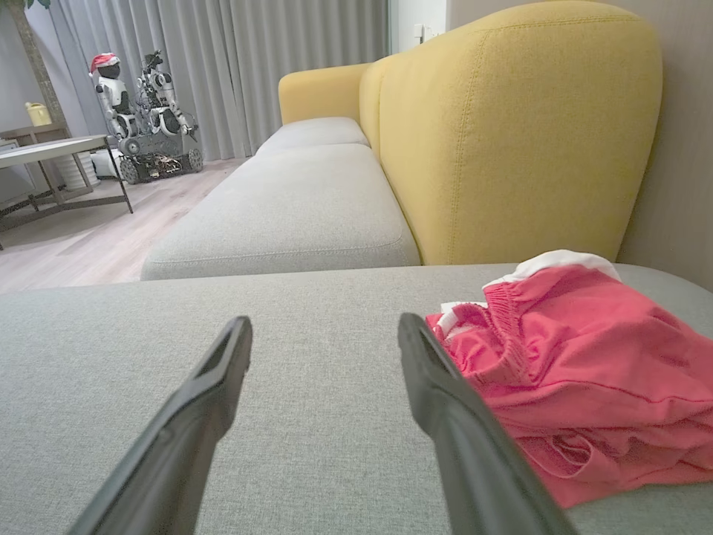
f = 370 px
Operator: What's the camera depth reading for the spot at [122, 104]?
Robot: 316.9 cm.
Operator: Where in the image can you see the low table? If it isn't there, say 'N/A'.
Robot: [37, 151]
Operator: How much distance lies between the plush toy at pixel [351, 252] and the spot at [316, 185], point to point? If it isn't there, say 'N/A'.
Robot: N/A
